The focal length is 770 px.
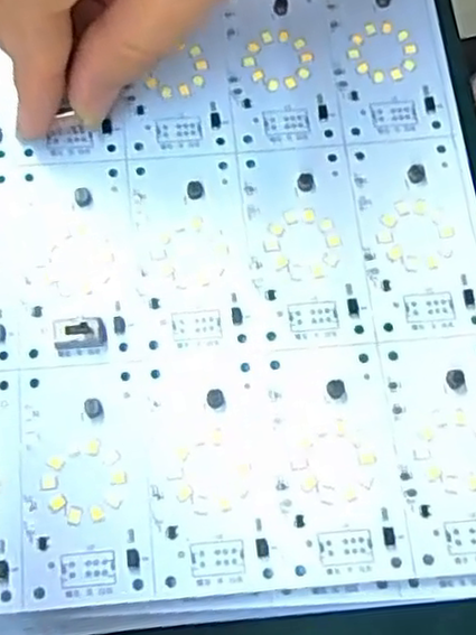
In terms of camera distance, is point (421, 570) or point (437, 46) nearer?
point (421, 570)

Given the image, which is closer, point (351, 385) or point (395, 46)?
point (351, 385)

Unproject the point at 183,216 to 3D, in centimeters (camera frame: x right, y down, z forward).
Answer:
(-1.6, -2.9, 21.7)

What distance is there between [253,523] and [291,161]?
10.2cm

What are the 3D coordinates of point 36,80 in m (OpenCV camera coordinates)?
(-0.052, -0.062, 0.194)

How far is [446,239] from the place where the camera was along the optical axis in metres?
0.221

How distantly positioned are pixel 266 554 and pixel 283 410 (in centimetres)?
3.7

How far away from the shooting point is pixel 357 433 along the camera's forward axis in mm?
204

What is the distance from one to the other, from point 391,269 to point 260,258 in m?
0.037

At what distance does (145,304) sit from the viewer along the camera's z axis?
209mm

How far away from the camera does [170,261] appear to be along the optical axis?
213 millimetres

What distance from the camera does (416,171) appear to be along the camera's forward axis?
224 millimetres

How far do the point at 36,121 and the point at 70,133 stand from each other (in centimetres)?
1.5

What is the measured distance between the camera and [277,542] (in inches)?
7.65

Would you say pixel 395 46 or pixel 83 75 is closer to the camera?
pixel 83 75

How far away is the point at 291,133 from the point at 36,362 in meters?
0.099

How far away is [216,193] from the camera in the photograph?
8.64 inches

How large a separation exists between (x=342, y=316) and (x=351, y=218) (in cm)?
2.9

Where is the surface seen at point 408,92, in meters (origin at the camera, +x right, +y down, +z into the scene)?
(0.051, -0.067, 0.232)

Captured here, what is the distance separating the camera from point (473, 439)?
0.206m

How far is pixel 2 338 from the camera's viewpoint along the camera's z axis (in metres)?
0.202
